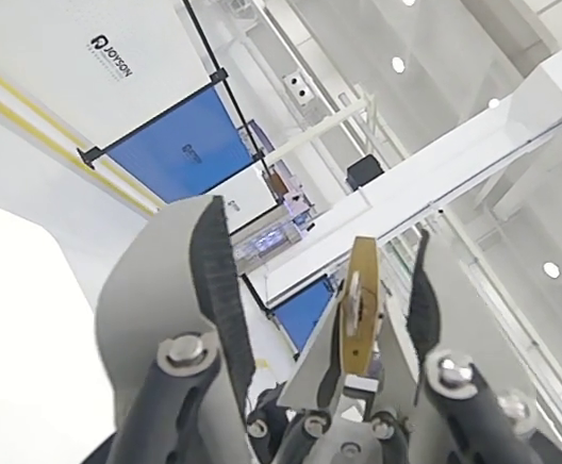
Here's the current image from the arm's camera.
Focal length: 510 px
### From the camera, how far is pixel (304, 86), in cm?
782.3

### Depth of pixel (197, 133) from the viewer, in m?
4.195

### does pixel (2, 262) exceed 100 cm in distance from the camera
No

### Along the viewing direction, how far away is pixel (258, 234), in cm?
630.9

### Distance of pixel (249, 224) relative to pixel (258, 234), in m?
0.166

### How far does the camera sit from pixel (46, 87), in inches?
119.1

